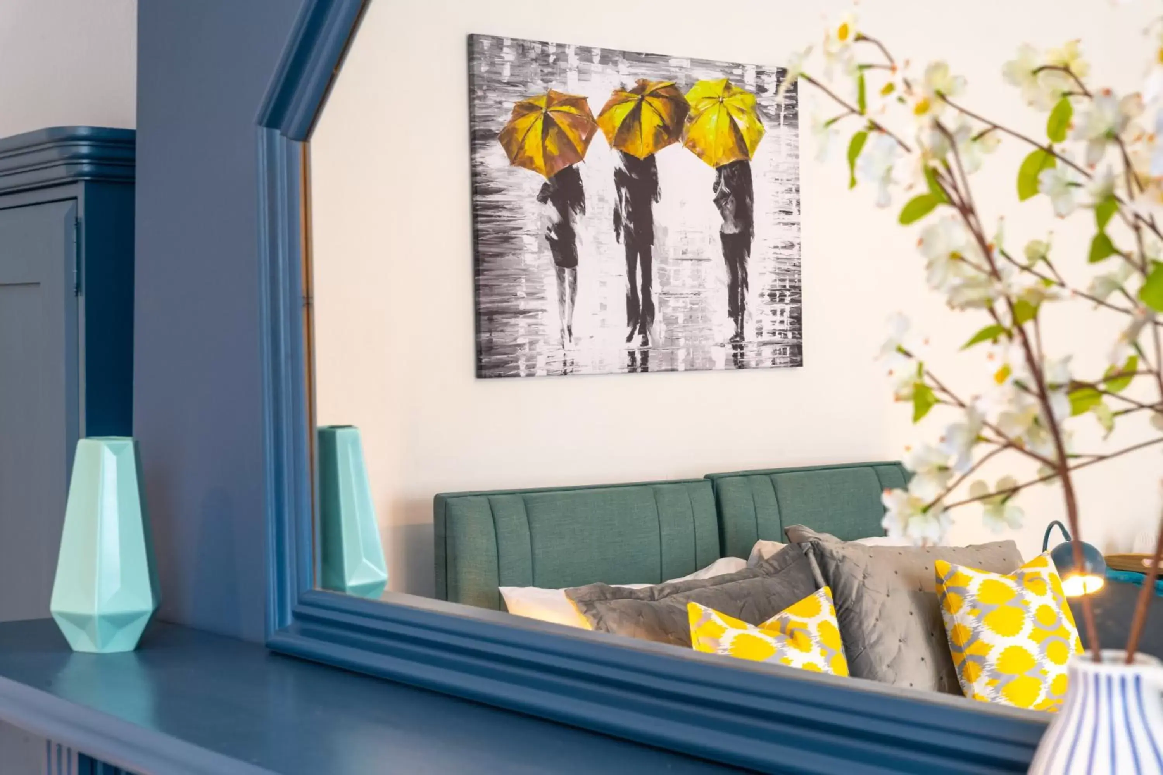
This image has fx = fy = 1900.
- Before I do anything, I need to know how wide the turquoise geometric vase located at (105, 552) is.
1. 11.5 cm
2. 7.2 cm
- 1
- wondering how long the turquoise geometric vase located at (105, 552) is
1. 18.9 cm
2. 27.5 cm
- 2
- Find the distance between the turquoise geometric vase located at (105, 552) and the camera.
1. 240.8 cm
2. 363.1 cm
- 1
